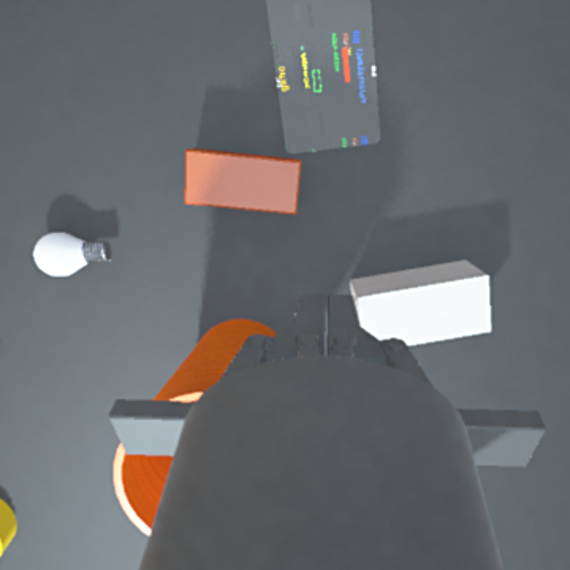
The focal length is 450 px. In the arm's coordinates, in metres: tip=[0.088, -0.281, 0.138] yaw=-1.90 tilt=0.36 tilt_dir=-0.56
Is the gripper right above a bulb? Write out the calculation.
Bulb: at (68, 254)
Where the gripper would land: (311, 237)
Offset right in the picture ≈ -0.133 m
Offset up in the picture ≈ -0.005 m
Picture right, in the arm's axes = (cos(yaw), sin(yaw)) = (cos(-1.90), sin(-1.90)) = (-0.323, -0.946)
Picture up, in the arm's axes = (-sin(yaw), cos(yaw)) = (0.946, -0.323)
Move = offset right · picture right + offset up · picture up = -0.133 · (-0.323, -0.946) + (-0.005) · (0.946, -0.323) = (0.038, 0.127) m
Target = tip + move = (0.088, -0.281) + (0.038, 0.127) = (0.126, -0.154) m
Length of the move = √(0.038² + 0.127²) = 0.133 m
Lined up (within 0.02 m)? 0.133 ≥ 0.02, so no
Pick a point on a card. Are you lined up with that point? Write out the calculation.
Card: at (325, 73)
Where the gripper would land: (311, 237)
Offset right in the picture ≈ 0.006 m
Offset up in the picture ≈ 0.091 m
Picture right, in the arm's axes = (cos(yaw), sin(yaw)) = (cos(-1.90), sin(-1.90)) = (-0.323, -0.946)
Picture up, in the arm's axes = (-sin(yaw), cos(yaw)) = (0.946, -0.323)
Move = offset right · picture right + offset up · picture up = 0.006 · (-0.323, -0.946) + 0.091 · (0.946, -0.323) = (0.084, -0.035) m
Target = tip + move = (0.088, -0.281) + (0.084, -0.035) = (0.172, -0.316) m
Length of the move = √(0.084² + (-0.035)²) = 0.091 m
Lined up (within 0.02 m)? 0.091 ≥ 0.02, so no
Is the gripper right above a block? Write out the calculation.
Block: at (241, 181)
Where the gripper would land: (311, 237)
Offset right in the picture ≈ -0.039 m
Offset up in the picture ≈ 0.035 m
Picture right, in the arm's axes = (cos(yaw), sin(yaw)) = (cos(-1.90), sin(-1.90)) = (-0.323, -0.946)
Picture up, in the arm's axes = (-sin(yaw), cos(yaw)) = (0.946, -0.323)
Move = offset right · picture right + offset up · picture up = -0.039 · (-0.323, -0.946) + 0.035 · (0.946, -0.323) = (0.046, 0.026) m
Target = tip + move = (0.088, -0.281) + (0.046, 0.026) = (0.134, -0.255) m
Length of the move = √(0.046² + 0.026²) = 0.053 m
Lined up (within 0.02 m)? 0.053 ≥ 0.02, so no
